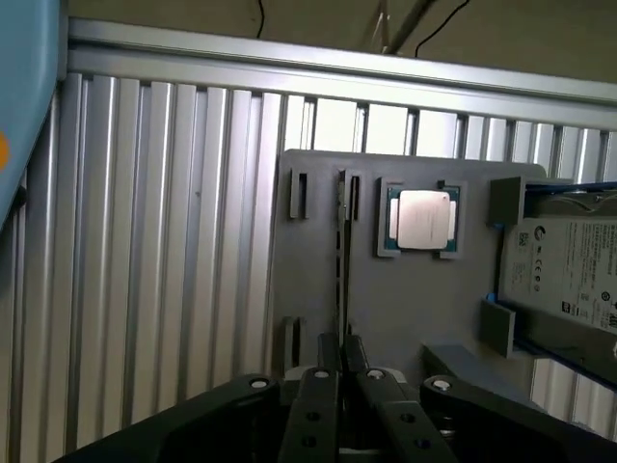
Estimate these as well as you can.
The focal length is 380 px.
| distance from the ram seen at (339,261) to the processor chip seen at (423,220) (m) | 0.067 |
| the grey holder plate seen at (405,300) camera range (m) | 0.288 |
| pixel (17,186) distance from viewpoint (m) | 0.236 |
| camera distance difference pixel (578,57) vs the ram seen at (339,261) (m) | 0.896 |
| camera range to the processor chip seen at (423,220) (m) | 0.272 |
| viewer distance to pixel (179,209) (m) | 0.280 |
| depth of pixel (141,251) (m) | 0.279 |
| camera depth of pixel (422,428) (m) | 0.077 |
